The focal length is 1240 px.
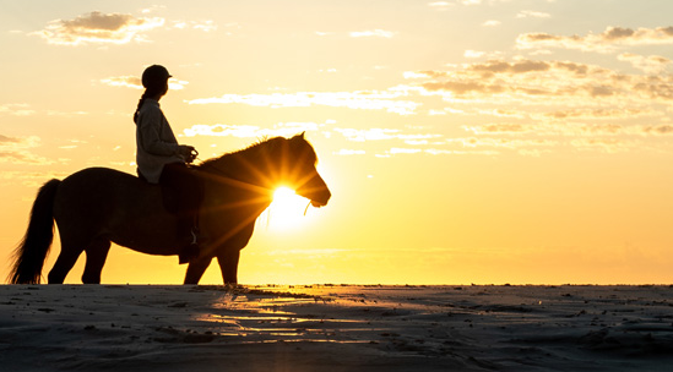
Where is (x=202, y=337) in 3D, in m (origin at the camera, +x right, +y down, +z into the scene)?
(-1.45, 1.64, 13.42)

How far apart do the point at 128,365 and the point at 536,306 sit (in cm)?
760

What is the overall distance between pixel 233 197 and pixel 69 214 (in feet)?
8.45

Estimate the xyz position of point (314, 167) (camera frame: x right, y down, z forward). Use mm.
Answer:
(-326, -277, 18418)

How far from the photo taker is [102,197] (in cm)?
1807

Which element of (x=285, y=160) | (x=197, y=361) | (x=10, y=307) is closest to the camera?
(x=197, y=361)

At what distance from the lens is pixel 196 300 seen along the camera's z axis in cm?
1599

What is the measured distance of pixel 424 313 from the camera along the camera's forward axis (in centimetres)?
1658

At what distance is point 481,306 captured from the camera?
58.4ft

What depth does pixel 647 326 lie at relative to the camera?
1570 centimetres

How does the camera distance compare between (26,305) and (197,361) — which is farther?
(26,305)

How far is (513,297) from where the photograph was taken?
65.5 ft

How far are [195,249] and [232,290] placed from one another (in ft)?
3.96

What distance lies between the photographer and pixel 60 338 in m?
13.8

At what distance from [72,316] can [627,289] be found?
1190cm

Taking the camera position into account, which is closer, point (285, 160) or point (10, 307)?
point (10, 307)

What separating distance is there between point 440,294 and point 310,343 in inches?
271

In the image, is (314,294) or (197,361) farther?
(314,294)

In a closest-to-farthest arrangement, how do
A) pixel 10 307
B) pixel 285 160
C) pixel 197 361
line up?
pixel 197 361
pixel 10 307
pixel 285 160

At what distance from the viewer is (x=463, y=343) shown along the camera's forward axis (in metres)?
14.3

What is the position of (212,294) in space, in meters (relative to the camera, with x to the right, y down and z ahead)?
(-1.66, 1.45, 16.57)

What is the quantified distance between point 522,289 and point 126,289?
833cm

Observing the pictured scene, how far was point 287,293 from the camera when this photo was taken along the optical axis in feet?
57.3
